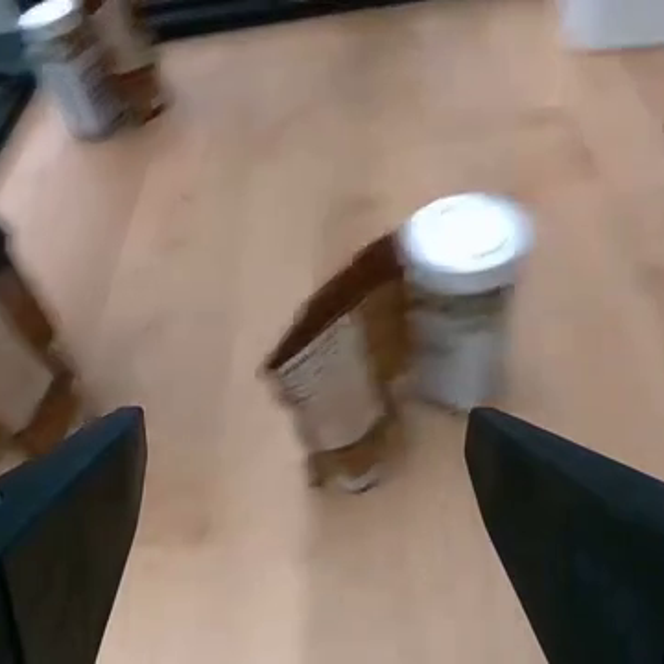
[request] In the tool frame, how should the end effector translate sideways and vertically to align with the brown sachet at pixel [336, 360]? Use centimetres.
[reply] Right: 2.1 cm and down: 3.1 cm.
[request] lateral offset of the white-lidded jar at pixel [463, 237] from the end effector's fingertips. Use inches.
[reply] Right: 2.8 in.
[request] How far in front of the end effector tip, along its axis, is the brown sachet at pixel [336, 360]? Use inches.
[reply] 4.6 in.
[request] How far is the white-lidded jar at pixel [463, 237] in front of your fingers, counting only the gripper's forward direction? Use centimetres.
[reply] 13.6 cm.
